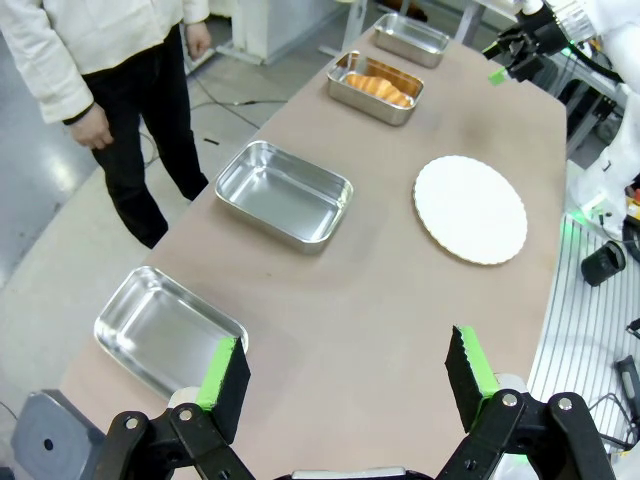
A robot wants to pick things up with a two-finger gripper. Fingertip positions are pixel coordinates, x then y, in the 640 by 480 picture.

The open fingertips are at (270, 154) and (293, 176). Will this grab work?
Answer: No

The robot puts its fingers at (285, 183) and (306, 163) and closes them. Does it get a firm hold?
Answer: Yes

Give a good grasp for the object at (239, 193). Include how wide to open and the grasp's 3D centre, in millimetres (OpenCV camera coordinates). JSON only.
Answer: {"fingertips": [[323, 220], [351, 228]], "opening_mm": 43, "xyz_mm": [26, -31, 538]}

